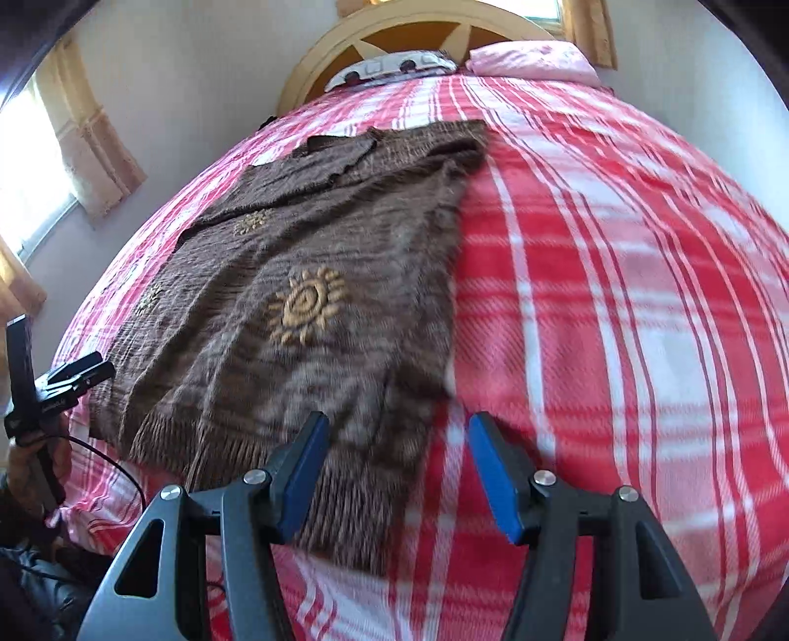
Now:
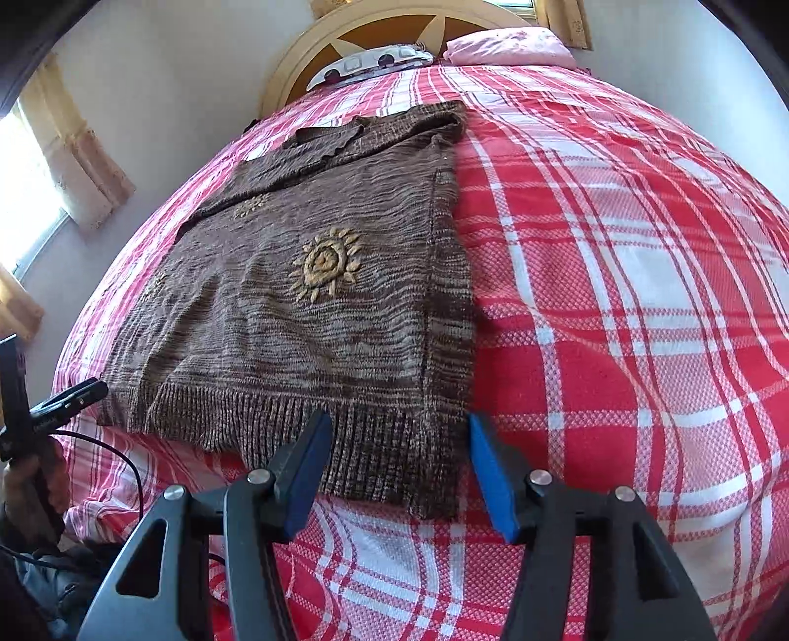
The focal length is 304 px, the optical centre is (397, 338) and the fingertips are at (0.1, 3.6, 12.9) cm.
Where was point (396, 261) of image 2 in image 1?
[374, 318]
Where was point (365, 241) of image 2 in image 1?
[350, 290]
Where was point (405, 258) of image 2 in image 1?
[384, 316]
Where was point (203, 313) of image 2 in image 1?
[189, 342]
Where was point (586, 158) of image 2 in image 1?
[616, 208]
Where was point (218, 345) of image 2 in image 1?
[201, 379]
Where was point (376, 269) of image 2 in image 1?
[352, 323]
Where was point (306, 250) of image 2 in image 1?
[292, 285]
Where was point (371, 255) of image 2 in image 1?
[351, 305]
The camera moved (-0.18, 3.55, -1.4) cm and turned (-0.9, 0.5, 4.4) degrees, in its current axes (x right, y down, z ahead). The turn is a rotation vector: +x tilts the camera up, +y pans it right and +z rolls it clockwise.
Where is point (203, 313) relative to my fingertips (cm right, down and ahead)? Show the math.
Match in image 1: (189, 342)
Lens distortion: too large to triangulate
Estimated depth ~ 20.2 cm
Right of the camera ~ -15.3 cm
Down from the camera ~ -1.9 cm
Offset = (right, down, depth) - fingertips = (-15.3, -1.9, 20.2) - (0.1, 3.6, 12.9) = (-15.4, -5.5, 7.3) cm
If I closed now, would that point be between the fingertips? no
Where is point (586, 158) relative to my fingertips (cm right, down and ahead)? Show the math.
Match in image 1: (616, 208)
Lens distortion: too large to triangulate
Estimated depth ~ 18.1 cm
Right of the camera ~ 15.5 cm
Down from the camera ~ -14.9 cm
Offset = (right, down, depth) - fingertips = (15.5, -14.9, 18.1) - (0.1, 3.6, 12.9) = (15.4, -18.5, 5.2) cm
If I closed now, would that point be between the fingertips? no
